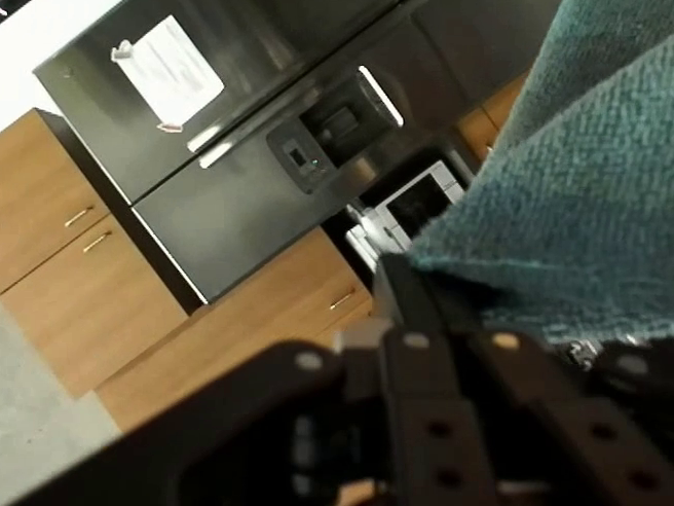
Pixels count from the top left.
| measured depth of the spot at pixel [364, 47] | 249 cm. |
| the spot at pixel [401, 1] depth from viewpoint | 249 cm. |
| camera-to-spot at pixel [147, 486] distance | 9 cm. |
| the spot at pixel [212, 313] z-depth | 302 cm. |
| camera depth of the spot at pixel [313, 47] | 246 cm. |
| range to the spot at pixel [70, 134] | 273 cm. |
